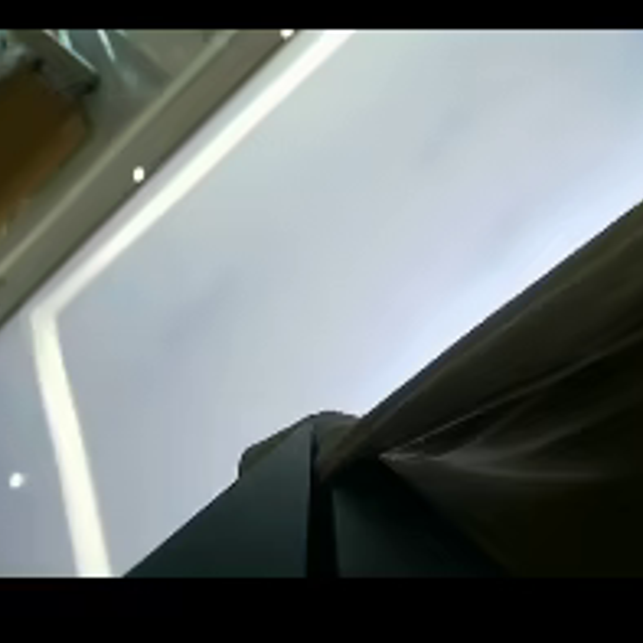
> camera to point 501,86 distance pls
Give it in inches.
17.6 inches
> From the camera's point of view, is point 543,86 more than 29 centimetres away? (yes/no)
Yes
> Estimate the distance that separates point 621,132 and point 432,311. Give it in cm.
12.6 centimetres
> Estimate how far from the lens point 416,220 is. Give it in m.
0.445 metres
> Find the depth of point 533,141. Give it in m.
0.416 metres
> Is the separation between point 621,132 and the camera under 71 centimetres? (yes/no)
Yes
